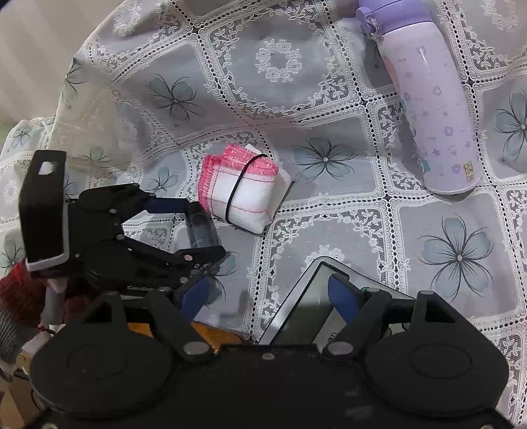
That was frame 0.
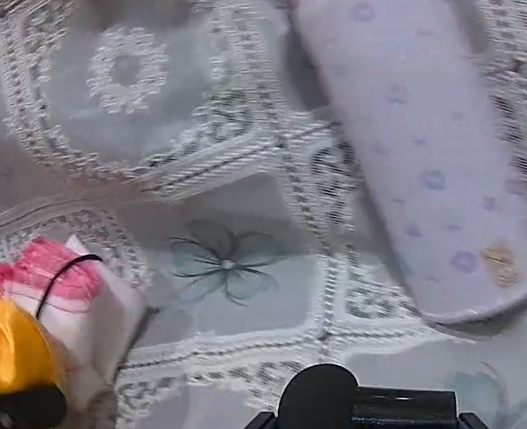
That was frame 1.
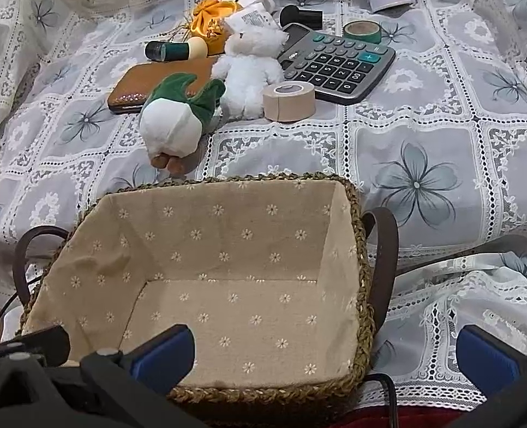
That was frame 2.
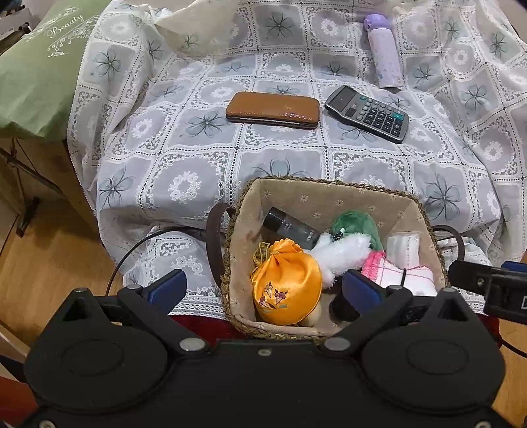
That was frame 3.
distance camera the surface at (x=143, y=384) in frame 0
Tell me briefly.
Looks like 0.039 m.
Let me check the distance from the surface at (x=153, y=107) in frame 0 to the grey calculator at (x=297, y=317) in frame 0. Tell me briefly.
That's roughly 0.277 m.
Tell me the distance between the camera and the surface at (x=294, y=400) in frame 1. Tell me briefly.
0.134 m or so.
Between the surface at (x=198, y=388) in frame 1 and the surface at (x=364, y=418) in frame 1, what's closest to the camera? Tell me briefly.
Looks like the surface at (x=364, y=418) in frame 1.
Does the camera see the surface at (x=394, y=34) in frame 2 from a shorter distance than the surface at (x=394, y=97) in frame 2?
No
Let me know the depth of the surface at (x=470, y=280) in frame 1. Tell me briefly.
0.186 m, roughly.
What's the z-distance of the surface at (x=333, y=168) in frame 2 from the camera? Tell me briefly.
0.336 m, roughly.
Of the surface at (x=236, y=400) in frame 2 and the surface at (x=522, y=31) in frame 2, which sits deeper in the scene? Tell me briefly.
The surface at (x=522, y=31) in frame 2 is further.
